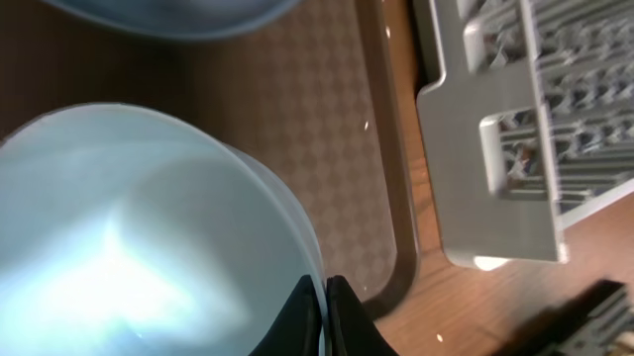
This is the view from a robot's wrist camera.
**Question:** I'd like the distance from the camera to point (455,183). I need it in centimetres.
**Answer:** 27.3 centimetres.

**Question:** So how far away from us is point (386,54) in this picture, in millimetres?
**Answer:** 272 millimetres.

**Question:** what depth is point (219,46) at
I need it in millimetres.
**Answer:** 212 millimetres.

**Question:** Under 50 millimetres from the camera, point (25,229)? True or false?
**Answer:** False.

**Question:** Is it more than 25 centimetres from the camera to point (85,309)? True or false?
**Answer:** False.

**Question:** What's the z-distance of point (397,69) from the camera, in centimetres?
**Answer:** 27.9 centimetres.

